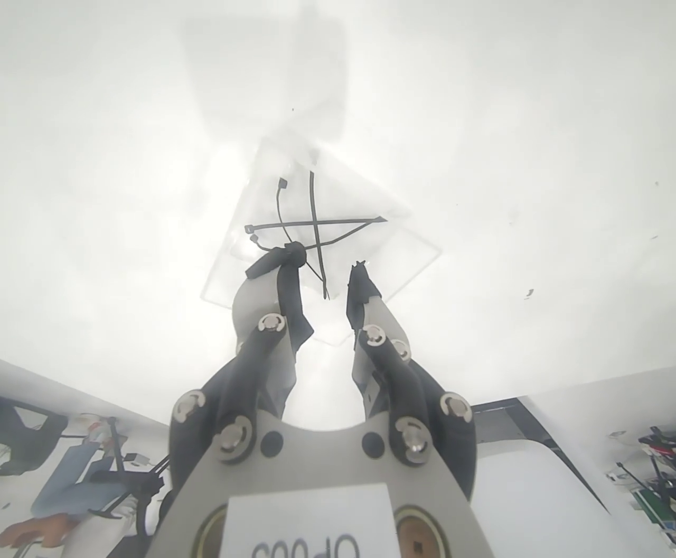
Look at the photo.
- camera-to-pixel (444, 147) distance: 4.9 inches
- distance pixel (597, 184) to pixel (555, 350): 7.2 inches
- pixel (123, 487) depth value: 67.7 inches
